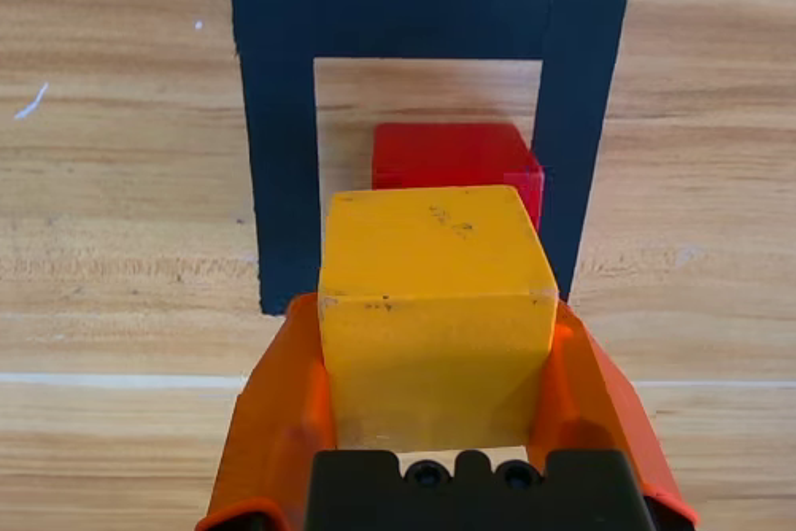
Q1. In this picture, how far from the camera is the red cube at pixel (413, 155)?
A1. 0.156 m

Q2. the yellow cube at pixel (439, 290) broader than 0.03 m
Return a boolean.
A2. true

